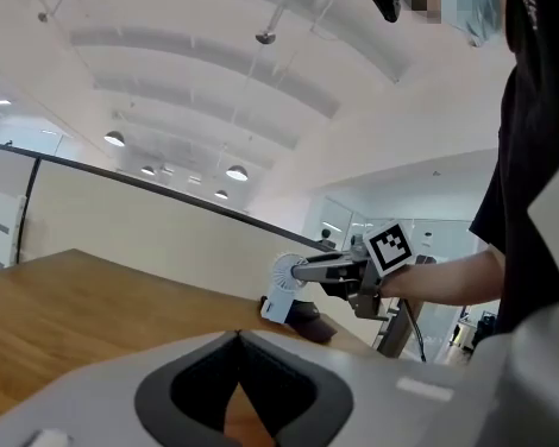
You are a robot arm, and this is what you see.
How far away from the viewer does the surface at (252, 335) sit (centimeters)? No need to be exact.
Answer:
9 cm
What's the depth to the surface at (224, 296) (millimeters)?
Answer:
524 mm
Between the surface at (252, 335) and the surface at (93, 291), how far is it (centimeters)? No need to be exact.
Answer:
39 cm
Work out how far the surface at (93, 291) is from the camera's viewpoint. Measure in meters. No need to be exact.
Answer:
0.23 m
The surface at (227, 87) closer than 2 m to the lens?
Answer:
no
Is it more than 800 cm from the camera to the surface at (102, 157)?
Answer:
no
